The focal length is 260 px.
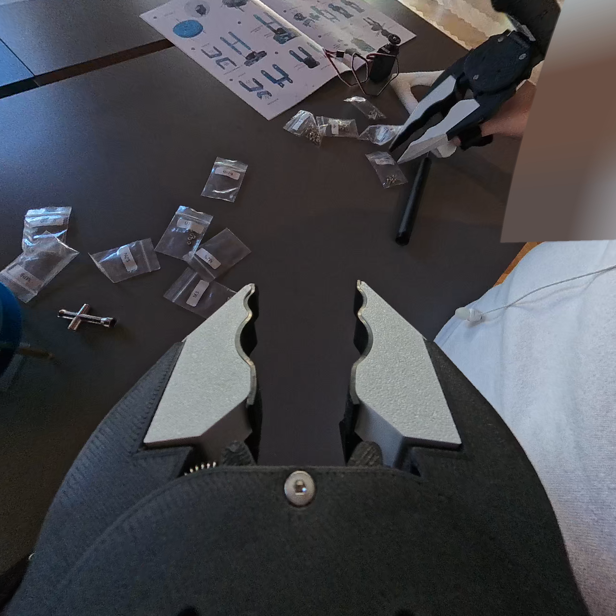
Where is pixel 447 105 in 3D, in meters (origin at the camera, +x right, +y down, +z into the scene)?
(0.182, -0.265, 0.338)

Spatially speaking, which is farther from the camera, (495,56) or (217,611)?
(495,56)

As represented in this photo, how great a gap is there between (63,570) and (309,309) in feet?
0.803

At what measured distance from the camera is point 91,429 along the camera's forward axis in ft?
0.700

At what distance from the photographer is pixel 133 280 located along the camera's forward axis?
0.261m

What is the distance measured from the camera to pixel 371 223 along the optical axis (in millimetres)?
336

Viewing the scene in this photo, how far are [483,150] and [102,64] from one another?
582mm

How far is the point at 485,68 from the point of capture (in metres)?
0.302

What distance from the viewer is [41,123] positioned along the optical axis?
309mm

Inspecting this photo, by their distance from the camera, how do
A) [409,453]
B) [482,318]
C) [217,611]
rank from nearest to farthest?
[217,611] → [409,453] → [482,318]

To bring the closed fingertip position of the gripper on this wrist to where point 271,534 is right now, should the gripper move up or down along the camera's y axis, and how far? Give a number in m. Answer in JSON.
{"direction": "down", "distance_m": 0.053}

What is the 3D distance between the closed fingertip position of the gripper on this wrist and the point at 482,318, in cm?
19.2

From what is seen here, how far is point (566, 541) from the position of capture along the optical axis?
12.6 cm

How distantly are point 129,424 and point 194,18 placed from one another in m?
0.624

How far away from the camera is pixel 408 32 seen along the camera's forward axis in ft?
1.699

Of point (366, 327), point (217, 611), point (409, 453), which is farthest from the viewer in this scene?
point (366, 327)

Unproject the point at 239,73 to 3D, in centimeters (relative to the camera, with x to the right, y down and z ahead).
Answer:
(-10.5, -35.9, 39.6)

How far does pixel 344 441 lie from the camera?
0.230 meters

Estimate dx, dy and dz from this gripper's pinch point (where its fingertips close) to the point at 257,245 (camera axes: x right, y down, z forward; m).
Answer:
(-0.058, -0.057, 0.145)

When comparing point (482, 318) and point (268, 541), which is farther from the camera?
point (482, 318)

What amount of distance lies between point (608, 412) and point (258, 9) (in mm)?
679

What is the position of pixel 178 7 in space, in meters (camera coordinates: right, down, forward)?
(-0.211, -0.490, 0.421)

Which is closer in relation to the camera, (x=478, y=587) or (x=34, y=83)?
(x=478, y=587)

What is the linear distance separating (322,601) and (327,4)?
79.2 cm

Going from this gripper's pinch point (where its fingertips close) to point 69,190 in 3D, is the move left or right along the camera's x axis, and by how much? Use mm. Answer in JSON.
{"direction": "left", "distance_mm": 262}

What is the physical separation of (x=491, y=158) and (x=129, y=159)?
529 mm

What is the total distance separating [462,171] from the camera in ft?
1.306
